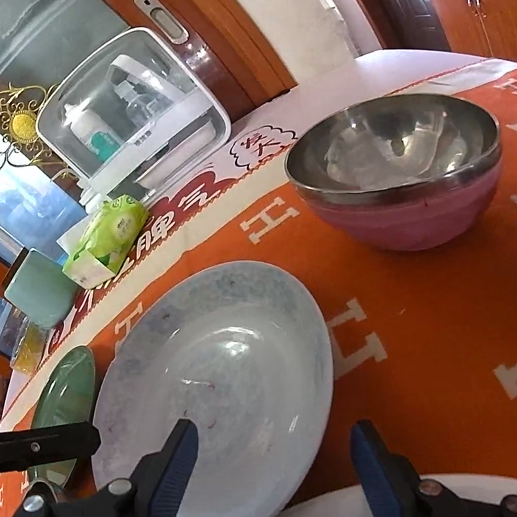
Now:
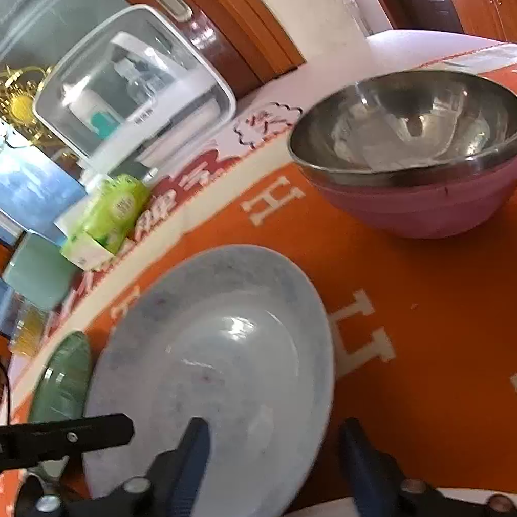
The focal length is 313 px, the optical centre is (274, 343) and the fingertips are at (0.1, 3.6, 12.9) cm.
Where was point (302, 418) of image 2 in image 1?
[303, 416]
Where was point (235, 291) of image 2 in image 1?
[237, 303]
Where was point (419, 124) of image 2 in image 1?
[403, 145]
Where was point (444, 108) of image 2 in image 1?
[426, 129]
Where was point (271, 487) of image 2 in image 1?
[276, 480]
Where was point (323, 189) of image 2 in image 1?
[316, 208]
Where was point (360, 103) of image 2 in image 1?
[350, 128]
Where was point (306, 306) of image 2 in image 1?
[305, 315]
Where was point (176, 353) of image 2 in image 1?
[182, 364]
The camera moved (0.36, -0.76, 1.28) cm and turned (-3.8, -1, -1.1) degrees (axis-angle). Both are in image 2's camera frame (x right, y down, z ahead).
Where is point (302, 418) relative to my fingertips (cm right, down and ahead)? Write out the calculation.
Match in image 1: (303, 416)
Lens distortion: small
Without the rotation = (303, 416) rotated by (3.8, 1, 1.1) degrees = (307, 395)
Disparity in y = 395 - 418 = -23 px
Pixels from centre = 395 - 343 = 52 px
Depth = (focal length * move down - pixels from centre * move ahead) / disparity = (313 * (-0.76) - 52 * 1.28) / (-23) = (-237.88 - 66.56) / (-23) = -304.44 / (-23) = 13.2 cm
Right of the camera = (x - centre x) * depth / focal length = (302 - 274) * 13.2 / 313 = 1.2 cm
Down from the camera = (y - centre y) * depth / focal length = (418 - 343) * 13.2 / 313 = 3.2 cm
From the fingertips = (right, down, depth) - fingertips = (1.2, 3.2, 13.2) - (0.1, 3.6, 12.9) = (1.1, -0.4, 0.3) cm
Between the fingers? yes
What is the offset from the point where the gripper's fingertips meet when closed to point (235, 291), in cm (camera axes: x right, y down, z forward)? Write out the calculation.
Match in image 1: (237, 303)
Lens distortion: too large to triangulate
Depth ~ 18.3 cm
Right of the camera = (x - centre x) * depth / focal length = (235 - 274) * 18.3 / 313 = -2.3 cm
Down from the camera = (y - centre y) * depth / focal length = (291 - 343) * 18.3 / 313 = -3.0 cm
From the fingertips = (right, down, depth) - fingertips = (-2.3, -3.0, 18.3) - (0.1, 3.6, 12.9) = (-2.4, -6.6, 5.4) cm
Between the fingers? no
